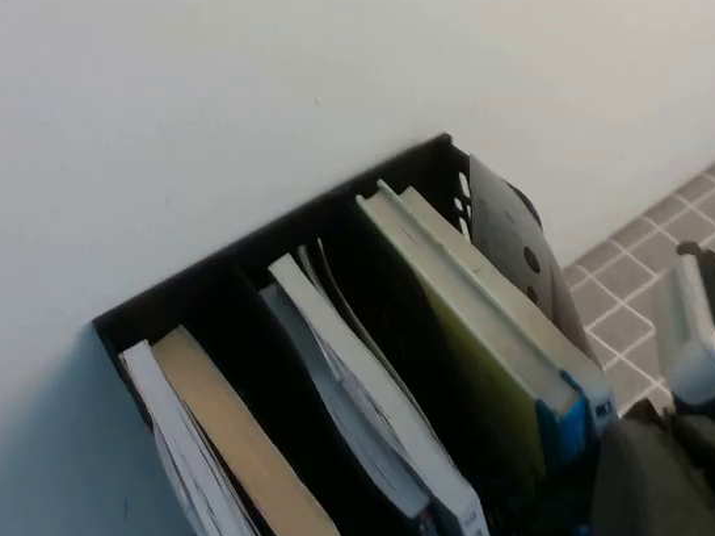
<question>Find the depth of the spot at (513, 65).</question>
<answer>approximately 53.1 centimeters</answer>
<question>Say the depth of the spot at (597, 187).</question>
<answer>approximately 69.7 centimeters</answer>
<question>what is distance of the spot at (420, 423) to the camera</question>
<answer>approximately 39.2 centimeters</answer>
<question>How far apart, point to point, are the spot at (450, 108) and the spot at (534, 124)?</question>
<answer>approximately 9.4 centimeters</answer>
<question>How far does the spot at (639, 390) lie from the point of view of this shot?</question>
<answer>approximately 74.3 centimeters</answer>
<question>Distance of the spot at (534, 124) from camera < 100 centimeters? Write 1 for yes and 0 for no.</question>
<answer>1</answer>
